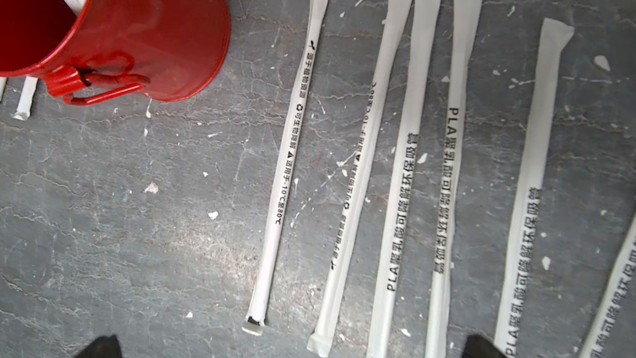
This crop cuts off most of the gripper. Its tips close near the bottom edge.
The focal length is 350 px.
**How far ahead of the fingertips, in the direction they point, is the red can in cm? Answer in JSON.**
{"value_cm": 10.7}

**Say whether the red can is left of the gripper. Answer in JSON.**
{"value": true}

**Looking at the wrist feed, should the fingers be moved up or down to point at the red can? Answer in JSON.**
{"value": "up"}

